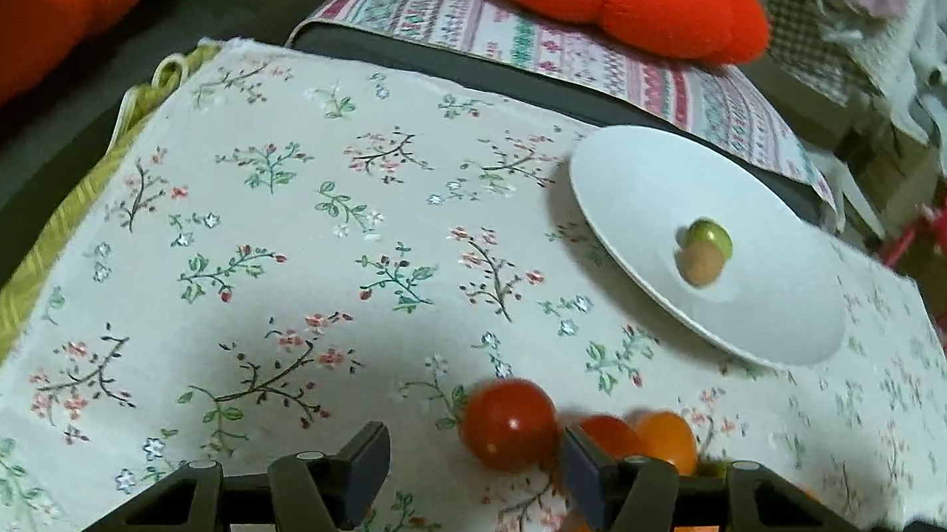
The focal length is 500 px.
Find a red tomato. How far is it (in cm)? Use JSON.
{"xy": [508, 425], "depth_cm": 17.8}
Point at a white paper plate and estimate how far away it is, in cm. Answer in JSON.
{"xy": [641, 184], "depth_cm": 31.8}
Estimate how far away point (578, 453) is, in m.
0.120
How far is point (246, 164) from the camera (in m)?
0.256
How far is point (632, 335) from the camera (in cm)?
25.2
